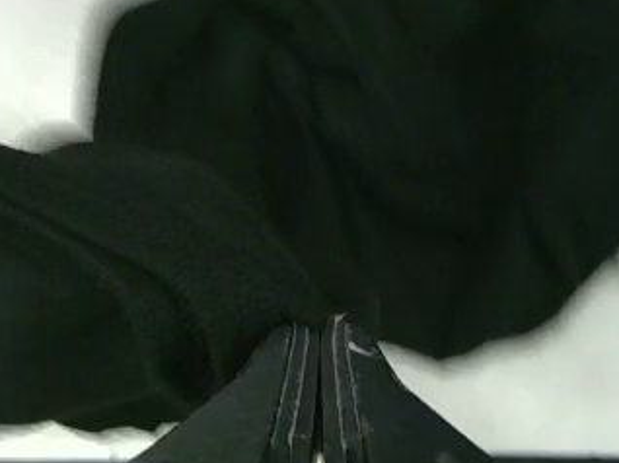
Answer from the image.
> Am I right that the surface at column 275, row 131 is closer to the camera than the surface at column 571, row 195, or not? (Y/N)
N
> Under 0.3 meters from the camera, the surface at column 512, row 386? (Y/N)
N
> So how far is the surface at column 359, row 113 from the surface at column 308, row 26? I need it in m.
The estimated distance from the surface at column 308, row 26 to the surface at column 359, row 113 is 0.051 meters.
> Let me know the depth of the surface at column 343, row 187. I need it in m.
The estimated depth of the surface at column 343, row 187 from the camera is 0.381 meters.
